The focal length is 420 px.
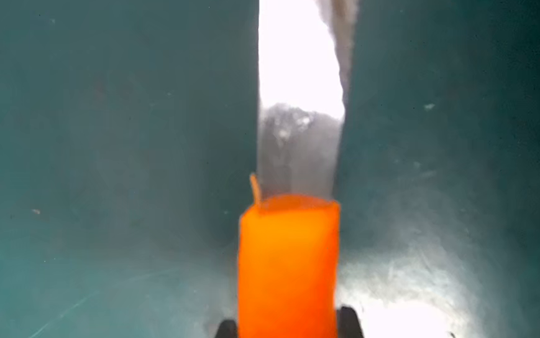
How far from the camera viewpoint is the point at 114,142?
12.0 centimetres

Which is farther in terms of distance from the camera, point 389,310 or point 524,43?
point 389,310

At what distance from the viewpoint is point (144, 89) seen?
11.6 cm

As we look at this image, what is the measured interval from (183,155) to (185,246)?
0.025 metres

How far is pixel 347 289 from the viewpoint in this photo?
12.2 cm

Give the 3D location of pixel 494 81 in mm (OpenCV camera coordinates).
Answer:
(57, -21, 105)

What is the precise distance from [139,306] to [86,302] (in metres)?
0.017

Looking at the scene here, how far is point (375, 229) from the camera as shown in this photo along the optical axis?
0.117 m

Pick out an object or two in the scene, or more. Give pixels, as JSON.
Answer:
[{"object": "orange-handled sickle", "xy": [288, 262]}]

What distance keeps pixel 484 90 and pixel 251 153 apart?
62mm

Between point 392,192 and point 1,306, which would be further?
point 1,306

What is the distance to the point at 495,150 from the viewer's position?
0.357ft

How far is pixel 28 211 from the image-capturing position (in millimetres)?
128

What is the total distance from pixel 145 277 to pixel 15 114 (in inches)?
2.33

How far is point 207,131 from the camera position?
0.116 metres

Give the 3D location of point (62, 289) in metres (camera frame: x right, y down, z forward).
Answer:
(-0.064, 0.034, 0.132)

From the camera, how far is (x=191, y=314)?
13.0 cm
